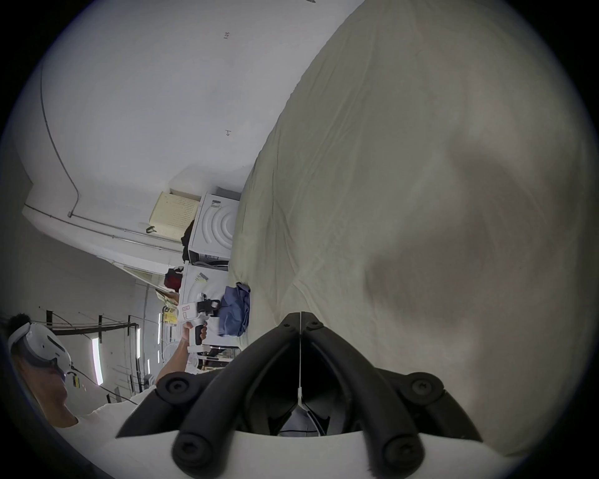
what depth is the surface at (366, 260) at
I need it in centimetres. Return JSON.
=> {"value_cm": 15.7}
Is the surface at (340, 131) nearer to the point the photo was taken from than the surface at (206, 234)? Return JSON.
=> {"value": true}
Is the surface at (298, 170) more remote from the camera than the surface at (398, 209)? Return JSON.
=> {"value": true}
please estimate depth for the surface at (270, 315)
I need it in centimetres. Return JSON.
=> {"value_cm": 34.3}
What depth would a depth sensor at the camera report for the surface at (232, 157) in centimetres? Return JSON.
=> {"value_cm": 123.7}
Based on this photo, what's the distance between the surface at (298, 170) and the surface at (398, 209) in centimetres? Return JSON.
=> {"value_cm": 25.6}
